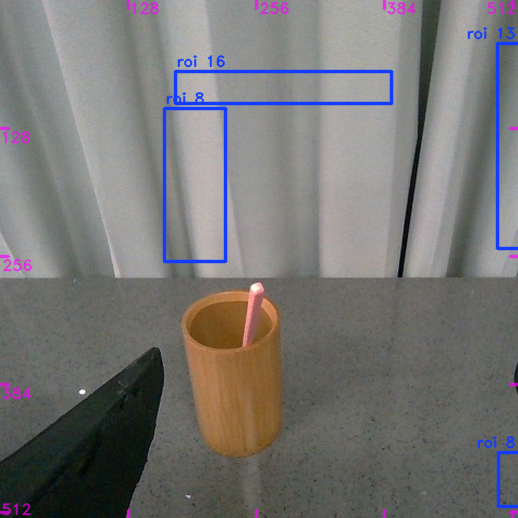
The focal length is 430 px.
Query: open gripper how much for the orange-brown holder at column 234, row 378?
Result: Looks like 7.6 cm.
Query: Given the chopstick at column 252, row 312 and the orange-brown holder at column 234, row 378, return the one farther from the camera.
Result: The farther one is the orange-brown holder.
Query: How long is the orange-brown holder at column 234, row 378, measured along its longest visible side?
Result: About 15.1 cm.
